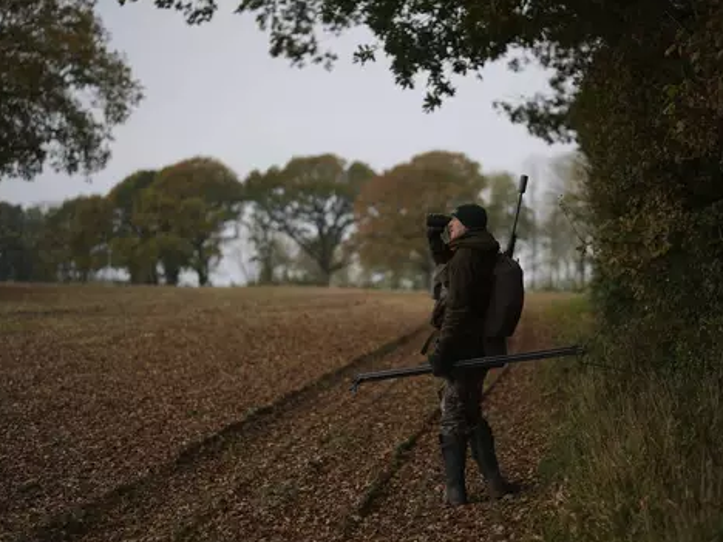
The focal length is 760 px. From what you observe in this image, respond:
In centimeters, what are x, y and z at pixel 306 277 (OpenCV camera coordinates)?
(-500, 58, 7018)

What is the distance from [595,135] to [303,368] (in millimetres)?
6740

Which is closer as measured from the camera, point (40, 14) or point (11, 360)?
point (11, 360)

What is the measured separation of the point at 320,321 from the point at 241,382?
28.9 ft

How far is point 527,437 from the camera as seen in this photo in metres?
8.47

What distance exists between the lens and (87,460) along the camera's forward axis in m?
8.00

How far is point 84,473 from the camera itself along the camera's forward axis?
25.0ft

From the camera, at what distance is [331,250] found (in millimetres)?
64973

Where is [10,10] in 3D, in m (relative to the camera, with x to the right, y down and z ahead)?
(-10.78, -8.03, 24.21)

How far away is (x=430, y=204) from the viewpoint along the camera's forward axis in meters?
50.2

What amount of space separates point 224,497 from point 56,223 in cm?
6422

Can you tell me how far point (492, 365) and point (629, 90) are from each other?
3519 millimetres

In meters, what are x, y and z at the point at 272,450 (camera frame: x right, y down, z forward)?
(-0.99, 2.00, 8.53)

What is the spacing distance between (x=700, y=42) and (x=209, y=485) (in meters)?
5.71

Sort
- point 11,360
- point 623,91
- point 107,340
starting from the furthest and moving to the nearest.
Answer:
point 107,340
point 11,360
point 623,91

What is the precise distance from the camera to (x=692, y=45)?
5204 millimetres

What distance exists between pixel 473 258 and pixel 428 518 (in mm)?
2124

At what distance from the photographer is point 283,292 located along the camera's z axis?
3673cm

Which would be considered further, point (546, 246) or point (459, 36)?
point (546, 246)

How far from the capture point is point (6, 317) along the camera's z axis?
19.2 m

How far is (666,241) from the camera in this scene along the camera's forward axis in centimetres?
695

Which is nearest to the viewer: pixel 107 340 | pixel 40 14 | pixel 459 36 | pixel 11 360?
pixel 459 36
